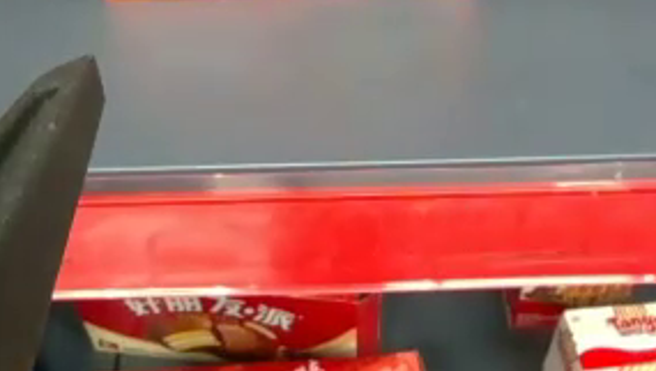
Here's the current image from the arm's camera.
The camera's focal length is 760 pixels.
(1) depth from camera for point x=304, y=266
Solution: 10.9 in
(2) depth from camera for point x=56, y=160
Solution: 4.2 in
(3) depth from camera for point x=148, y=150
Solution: 10.7 in
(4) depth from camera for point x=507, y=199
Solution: 10.3 in
